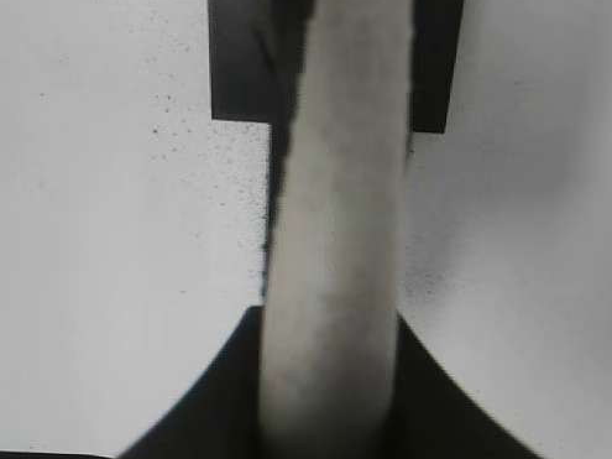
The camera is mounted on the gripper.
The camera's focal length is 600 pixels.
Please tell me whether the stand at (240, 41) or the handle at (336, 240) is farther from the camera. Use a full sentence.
In terms of distance to the camera, between the stand at (240, 41) and the handle at (336, 240) the larger belongs to the stand.

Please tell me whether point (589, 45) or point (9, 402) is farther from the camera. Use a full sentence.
In terms of distance to the camera, between point (589, 45) and point (9, 402) the larger belongs to point (9, 402).

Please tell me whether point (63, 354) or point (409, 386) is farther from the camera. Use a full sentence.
In terms of distance to the camera, between point (63, 354) and point (409, 386) the larger belongs to point (63, 354).

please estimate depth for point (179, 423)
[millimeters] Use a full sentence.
Seen from the camera, point (179, 423) lies at a depth of 79 millimetres.

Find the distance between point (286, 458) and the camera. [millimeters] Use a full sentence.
Seen from the camera, point (286, 458) lies at a depth of 82 millimetres.

